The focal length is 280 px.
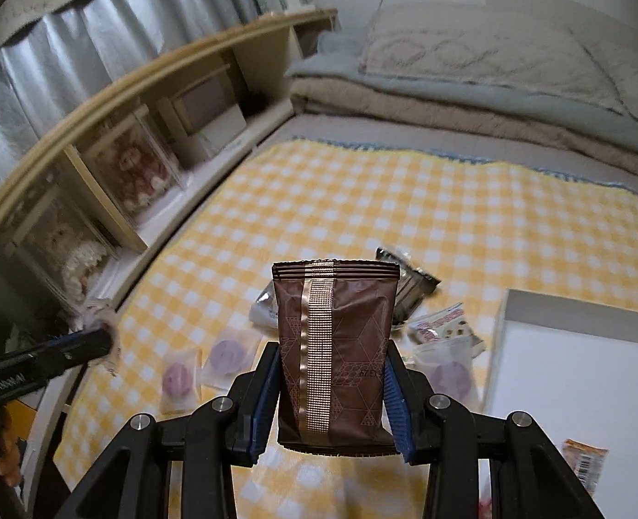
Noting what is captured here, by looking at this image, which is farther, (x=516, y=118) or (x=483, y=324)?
(x=516, y=118)

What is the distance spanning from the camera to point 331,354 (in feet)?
0.319

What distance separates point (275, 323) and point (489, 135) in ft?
1.966

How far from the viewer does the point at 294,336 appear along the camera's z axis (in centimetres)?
10.1

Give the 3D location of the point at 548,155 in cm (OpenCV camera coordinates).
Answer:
(48.8, -23.4, 42.8)

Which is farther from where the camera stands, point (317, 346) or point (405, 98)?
point (405, 98)

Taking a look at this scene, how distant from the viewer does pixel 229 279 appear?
1.188 feet

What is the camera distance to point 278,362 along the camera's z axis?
10.2cm

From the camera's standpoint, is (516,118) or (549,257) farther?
(516,118)

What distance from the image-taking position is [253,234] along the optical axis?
1.339 feet

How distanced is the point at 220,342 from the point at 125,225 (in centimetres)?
30.4

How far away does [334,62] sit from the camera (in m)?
0.613

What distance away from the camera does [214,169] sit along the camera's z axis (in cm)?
57.8

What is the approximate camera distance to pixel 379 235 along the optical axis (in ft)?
1.205

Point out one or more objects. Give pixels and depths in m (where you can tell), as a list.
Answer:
- mattress (331, 130): 0.634 m
- wooden shelf (117, 126): 0.404 m
- glossy brown foil-like packet (336, 356): 0.097 m
- yellow checked cloth (426, 204): 0.383 m
- white tray (601, 370)

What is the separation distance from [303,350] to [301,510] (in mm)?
201

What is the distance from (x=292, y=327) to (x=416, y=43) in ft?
2.532

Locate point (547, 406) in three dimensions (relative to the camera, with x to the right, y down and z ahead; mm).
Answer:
(212, 132, 171)
